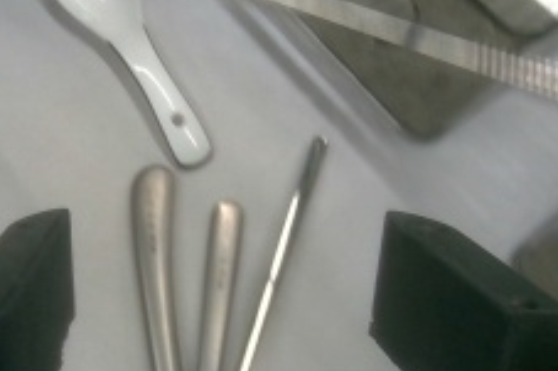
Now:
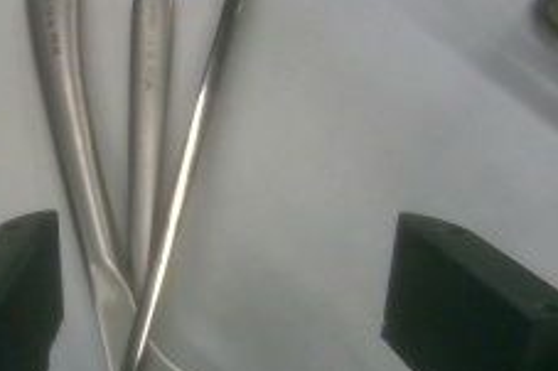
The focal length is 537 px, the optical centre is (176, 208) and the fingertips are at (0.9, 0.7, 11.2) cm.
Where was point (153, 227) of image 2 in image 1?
out of view
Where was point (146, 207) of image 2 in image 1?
out of view
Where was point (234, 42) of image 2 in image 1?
[287, 257]
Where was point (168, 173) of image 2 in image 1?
[229, 358]
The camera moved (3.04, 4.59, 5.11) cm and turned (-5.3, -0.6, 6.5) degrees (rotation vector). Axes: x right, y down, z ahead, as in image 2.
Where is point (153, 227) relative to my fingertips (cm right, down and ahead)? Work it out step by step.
Match in image 1: out of view, so can't triangulate
Depth by eye ~ 15.4 cm
Right of the camera = (x - centre x) * depth / focal length = (153 - 176) * 15.4 / 537 = -0.7 cm
Down from the camera = (y - centre y) * depth / focal length = (227 - 208) * 15.4 / 537 = 0.5 cm
From the fingertips = (right, down, depth) - fingertips = (-0.7, 0.5, 15.4) - (0.9, 0.7, 11.2) = (-1.6, -0.2, 4.2) cm
Would closing now pinch that exact spot? no
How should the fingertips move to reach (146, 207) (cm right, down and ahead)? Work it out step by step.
Match in image 1: out of view, so can't triangulate
Depth by eye ~ 15.4 cm
Right of the camera = (x - centre x) * depth / focal length = (146 - 176) * 15.4 / 537 = -0.9 cm
Down from the camera = (y - centre y) * depth / focal length = (207 - 208) * 15.4 / 537 = 0.0 cm
From the fingertips = (right, down, depth) - fingertips = (-0.9, 0.0, 15.4) - (0.9, 0.7, 11.2) = (-1.8, -0.7, 4.2) cm
Would closing now pinch that exact spot? no
